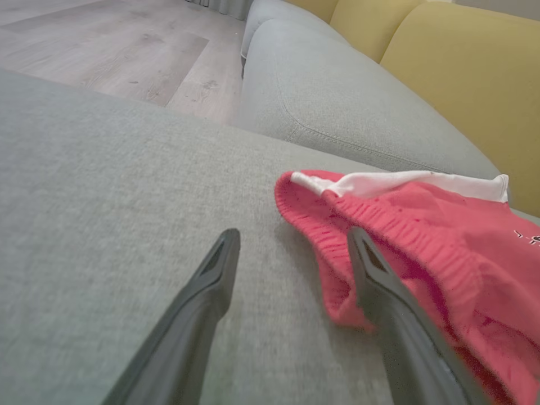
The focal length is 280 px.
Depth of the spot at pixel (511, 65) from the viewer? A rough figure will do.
~26 in
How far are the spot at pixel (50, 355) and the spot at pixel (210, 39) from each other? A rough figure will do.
~89 in
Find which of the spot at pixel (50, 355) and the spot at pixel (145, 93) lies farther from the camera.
The spot at pixel (145, 93)
